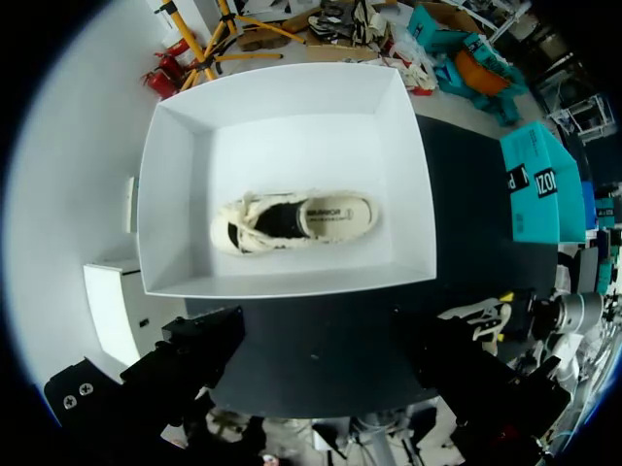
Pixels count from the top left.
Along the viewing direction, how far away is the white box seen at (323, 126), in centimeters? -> Around 33.9 cm.
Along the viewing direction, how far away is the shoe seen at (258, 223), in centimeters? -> Around 28.3 cm.
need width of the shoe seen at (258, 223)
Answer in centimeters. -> 6.8 cm or so.
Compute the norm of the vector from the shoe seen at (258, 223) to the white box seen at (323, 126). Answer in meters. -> Straight line: 0.216 m.
